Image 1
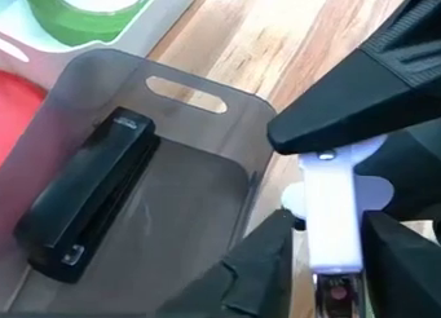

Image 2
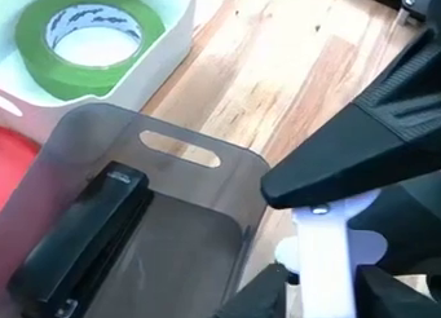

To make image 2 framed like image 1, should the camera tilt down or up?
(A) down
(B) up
A
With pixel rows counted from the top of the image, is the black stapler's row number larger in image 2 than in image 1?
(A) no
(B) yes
B
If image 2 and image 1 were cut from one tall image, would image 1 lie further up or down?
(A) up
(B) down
B
